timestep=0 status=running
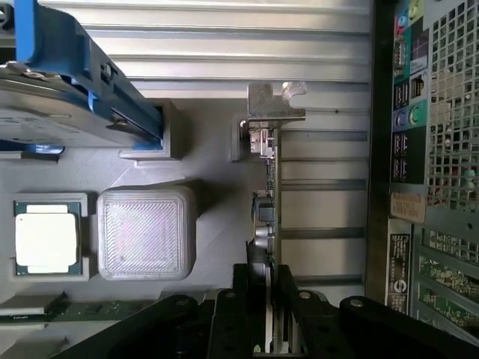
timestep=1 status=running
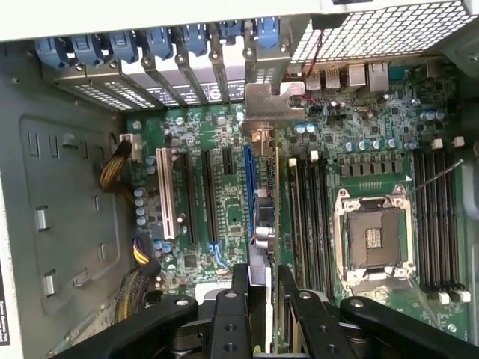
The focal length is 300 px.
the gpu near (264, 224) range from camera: 5.7 in
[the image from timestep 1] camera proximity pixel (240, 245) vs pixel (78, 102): pixel (78, 102)
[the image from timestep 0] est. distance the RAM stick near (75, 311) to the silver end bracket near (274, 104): 8.1 in
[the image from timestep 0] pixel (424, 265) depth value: 8.5 in
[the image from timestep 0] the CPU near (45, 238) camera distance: 8.1 in
